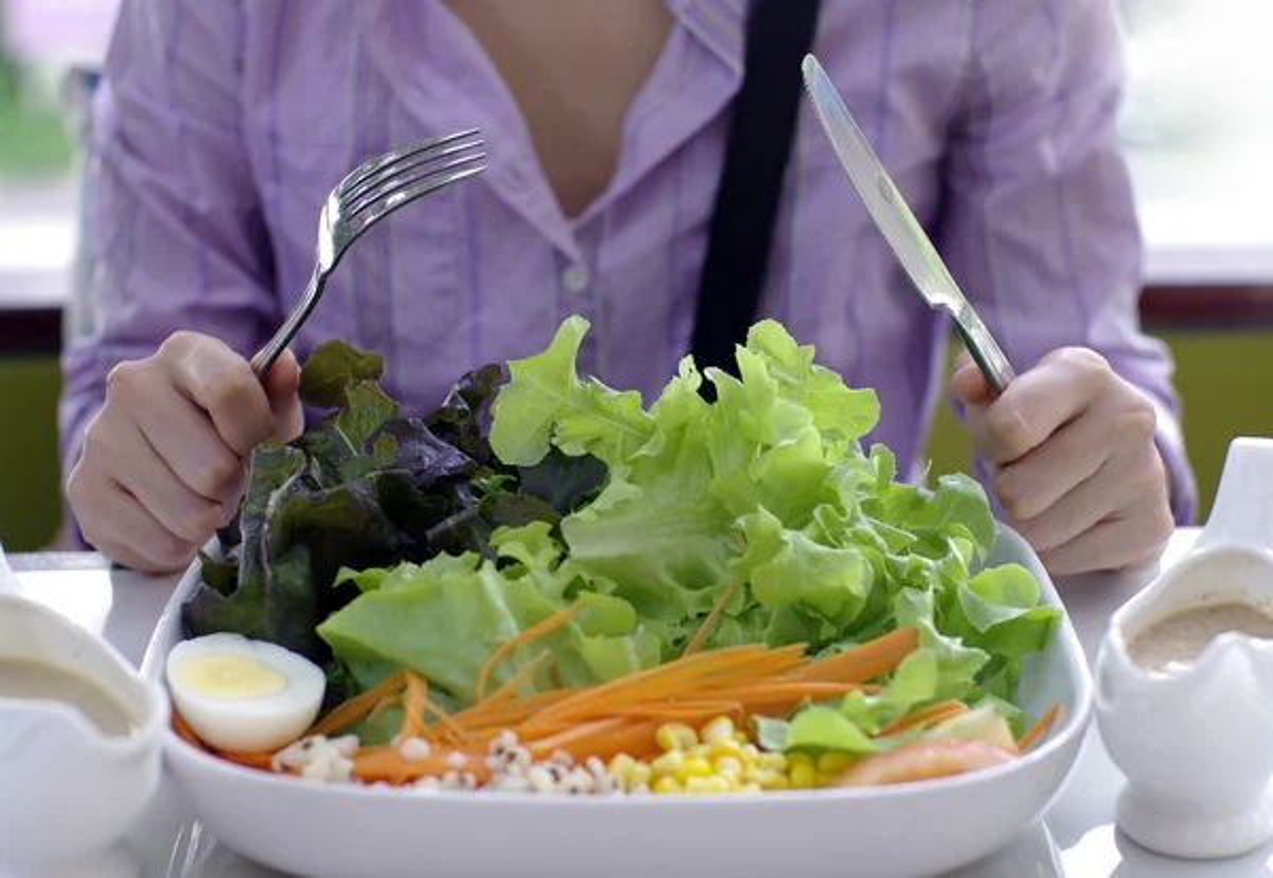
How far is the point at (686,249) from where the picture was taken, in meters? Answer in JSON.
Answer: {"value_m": 1.172}
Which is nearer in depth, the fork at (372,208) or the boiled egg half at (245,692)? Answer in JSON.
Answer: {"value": "boiled egg half"}
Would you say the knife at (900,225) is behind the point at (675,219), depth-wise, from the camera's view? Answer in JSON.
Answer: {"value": false}
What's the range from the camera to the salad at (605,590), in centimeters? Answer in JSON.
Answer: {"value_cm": 79.5}
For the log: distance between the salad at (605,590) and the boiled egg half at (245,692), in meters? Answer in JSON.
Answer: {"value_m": 0.125}
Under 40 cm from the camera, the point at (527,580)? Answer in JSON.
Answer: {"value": false}
